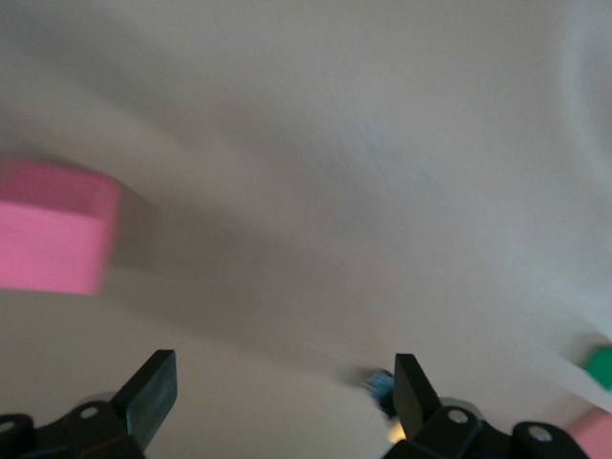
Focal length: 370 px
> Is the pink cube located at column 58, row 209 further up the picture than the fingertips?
yes
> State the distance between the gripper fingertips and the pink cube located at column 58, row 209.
6.4 inches
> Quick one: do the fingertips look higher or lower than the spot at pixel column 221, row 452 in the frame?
higher
